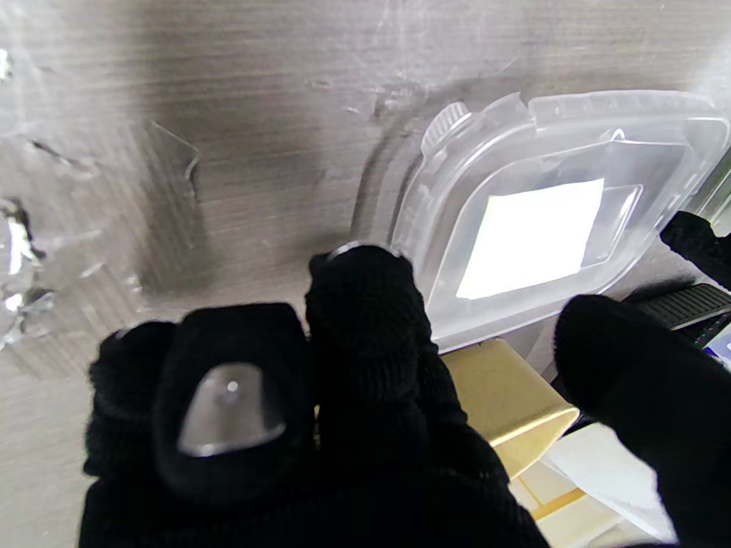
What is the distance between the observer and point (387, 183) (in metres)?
0.143

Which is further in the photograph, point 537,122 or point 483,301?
point 483,301

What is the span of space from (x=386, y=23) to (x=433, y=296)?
0.402 ft

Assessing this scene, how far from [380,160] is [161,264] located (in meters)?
0.076

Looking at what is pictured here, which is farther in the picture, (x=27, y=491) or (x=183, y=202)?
(x=27, y=491)

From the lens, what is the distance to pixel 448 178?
0.501 ft

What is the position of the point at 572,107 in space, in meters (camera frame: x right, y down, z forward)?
(0.076, -0.062, 0.159)

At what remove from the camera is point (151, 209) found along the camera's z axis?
10.8 centimetres

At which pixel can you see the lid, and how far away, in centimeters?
[546,228], 20.8 centimeters

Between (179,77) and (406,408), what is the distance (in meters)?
0.089

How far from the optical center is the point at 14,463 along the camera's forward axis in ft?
0.480

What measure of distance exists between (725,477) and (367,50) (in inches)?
4.70

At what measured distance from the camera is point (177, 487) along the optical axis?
6.5 centimetres

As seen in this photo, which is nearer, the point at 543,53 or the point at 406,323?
the point at 406,323

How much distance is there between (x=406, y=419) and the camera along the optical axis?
8.6cm

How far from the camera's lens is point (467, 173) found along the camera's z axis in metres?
0.156

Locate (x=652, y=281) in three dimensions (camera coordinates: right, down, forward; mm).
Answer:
(222, 6, 339)

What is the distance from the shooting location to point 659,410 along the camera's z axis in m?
0.094
